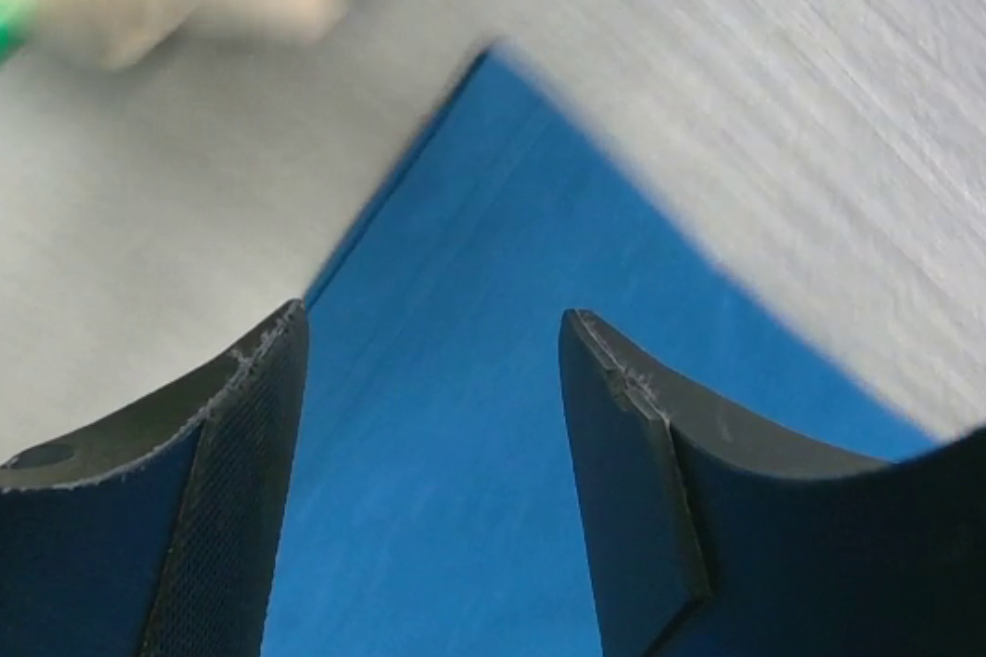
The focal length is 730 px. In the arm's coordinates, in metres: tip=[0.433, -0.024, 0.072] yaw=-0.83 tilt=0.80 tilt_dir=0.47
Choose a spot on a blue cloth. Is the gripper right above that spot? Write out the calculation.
Blue cloth: at (430, 563)
Where the gripper would land: (387, 280)
Gap right in the picture ~ 0.012 m
Gap up in the picture ~ -0.087 m
Picture right, in the arm's axes = (cos(yaw), sin(yaw)) = (cos(-0.83), sin(-0.83)) = (0.675, -0.738)
Picture up, in the arm's axes = (-sin(yaw), cos(yaw)) = (0.738, 0.675)
Move = gap right * picture right + gap up * picture up = 0.012 * (0.675, -0.738) + (-0.087) * (0.738, 0.675) = (-0.056, -0.068) m
Goal = tip + move = (0.433, -0.024) + (-0.056, -0.068) = (0.377, -0.092) m
Distance to move = sqrt((-0.056)**2 + (-0.068)**2) = 0.088 m
Lined up (within 0.02 m)? 0.088 >= 0.02, so no
